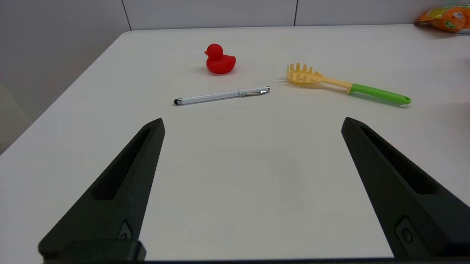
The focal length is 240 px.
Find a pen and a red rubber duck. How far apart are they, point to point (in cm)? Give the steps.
Pen: at (258, 91), depth ≈ 35.2 cm
Red rubber duck: at (221, 62), depth ≈ 38.9 cm
Offset across the image ≈ 7.9 cm
Depth offset = 38.9 − 35.2 = 3.7 cm
Total distance = √(offset across the image² + depth offset²) = √(7.9² + 3.7²) = 8.7 cm
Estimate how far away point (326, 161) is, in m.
0.250
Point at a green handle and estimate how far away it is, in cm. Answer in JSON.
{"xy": [384, 94], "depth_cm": 32.3}
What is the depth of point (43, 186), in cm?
23.3
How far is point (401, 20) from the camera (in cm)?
58.0
